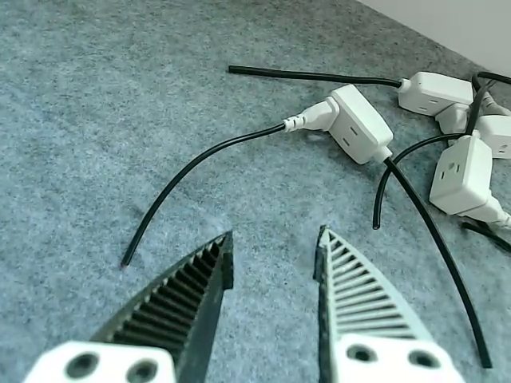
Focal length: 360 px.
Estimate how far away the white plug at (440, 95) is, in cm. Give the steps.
Real size ≈ 5.4 cm
Opposite edges: (398, 89), (472, 100)
Apparent size = sqrt((472 - 398)^2 + (100 - 89)^2) = 75 px
Depth = focal length * real size / apparent size = 360 * 5.4 / 75 = 25.9 cm
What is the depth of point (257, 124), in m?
0.25
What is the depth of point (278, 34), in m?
0.30
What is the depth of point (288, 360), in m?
0.17
